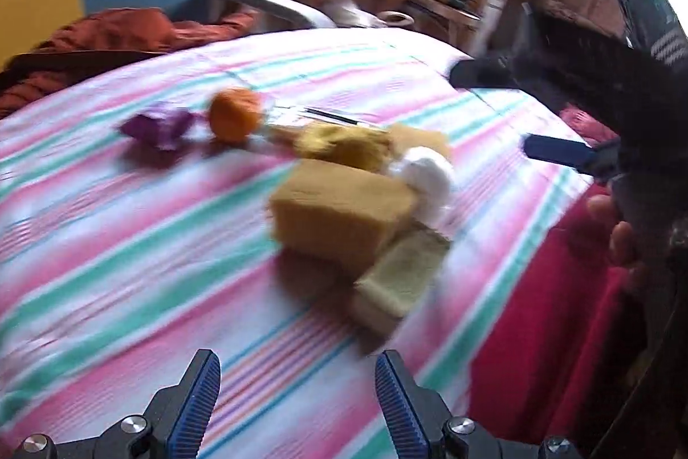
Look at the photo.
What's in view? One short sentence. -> A striped cloth holds tan and greenish blocks, a purple item, a round orange object, a yellow lump and a white round item, with black gripper fingers at the bottom and another dark gripper at the right.
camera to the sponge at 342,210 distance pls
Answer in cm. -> 18.7 centimetres
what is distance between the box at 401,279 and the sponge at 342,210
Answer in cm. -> 5.0 centimetres
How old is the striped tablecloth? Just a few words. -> Can't tell from the photo.
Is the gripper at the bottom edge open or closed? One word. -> Open
